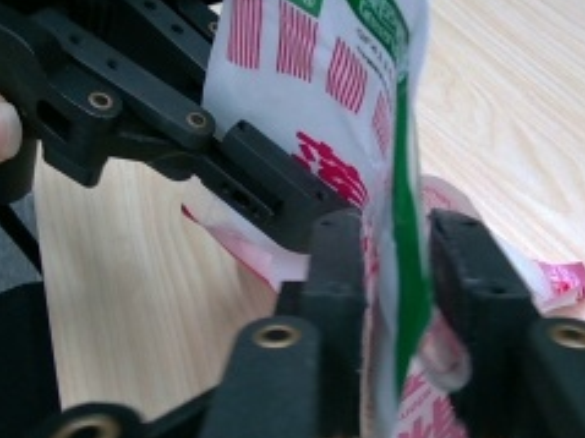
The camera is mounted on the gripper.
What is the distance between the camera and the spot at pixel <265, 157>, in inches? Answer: The camera is 5.5 inches from the spot at pixel <265, 157>.
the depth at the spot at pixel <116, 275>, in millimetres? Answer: It's about 257 millimetres away.
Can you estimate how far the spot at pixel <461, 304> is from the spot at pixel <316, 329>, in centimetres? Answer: Looks like 2.3 centimetres.
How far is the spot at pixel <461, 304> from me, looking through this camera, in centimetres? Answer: 7.7 centimetres.
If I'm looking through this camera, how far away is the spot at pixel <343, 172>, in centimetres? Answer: The depth is 13.6 centimetres.
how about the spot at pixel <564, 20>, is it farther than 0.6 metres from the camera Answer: No.
